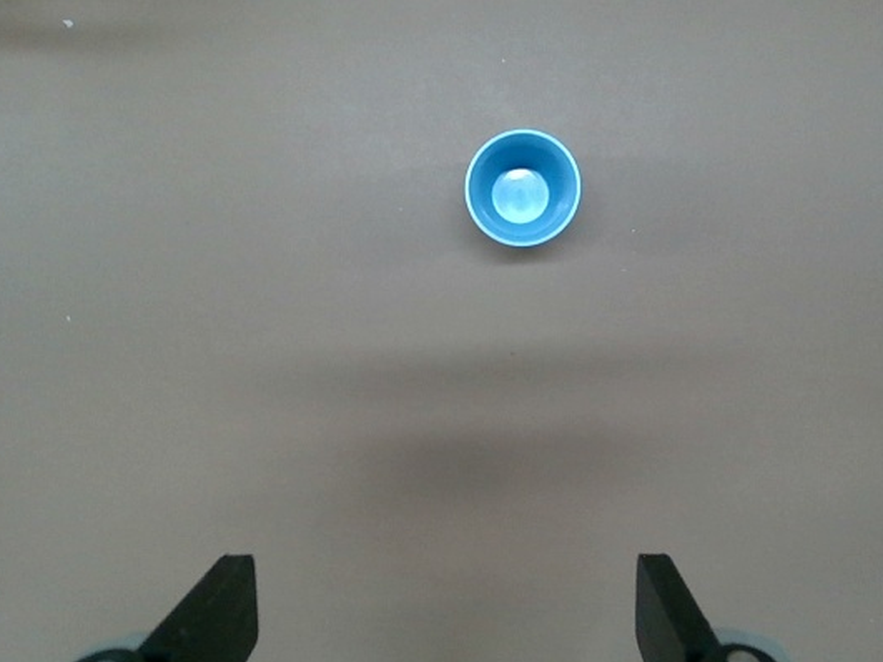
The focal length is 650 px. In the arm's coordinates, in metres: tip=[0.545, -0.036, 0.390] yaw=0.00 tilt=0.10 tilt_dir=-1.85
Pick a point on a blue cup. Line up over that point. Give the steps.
Blue cup: at (522, 177)
Where the gripper would land: (490, 310)
Gap right in the image ~ 0.029 m
Gap up in the image ~ 0.113 m
Image right, in the arm's axes = (cos(yaw), sin(yaw)) = (cos(0.00), sin(0.00)) = (1.000, 0.000)
Image up, in the arm's axes = (-sin(yaw), cos(yaw)) = (0.000, 1.000)
Move = gap right * image right + gap up * image up = 0.029 * (1.000, 0.000) + 0.113 * (0.000, 1.000) = (0.029, 0.113) m
Goal = tip + move = (0.545, -0.036) + (0.029, 0.113) = (0.574, 0.077) m
Length of the move = sqrt(0.029**2 + 0.113**2) = 0.117 m
Lined up already (within 0.02 m)? 0.117 >= 0.02, so no
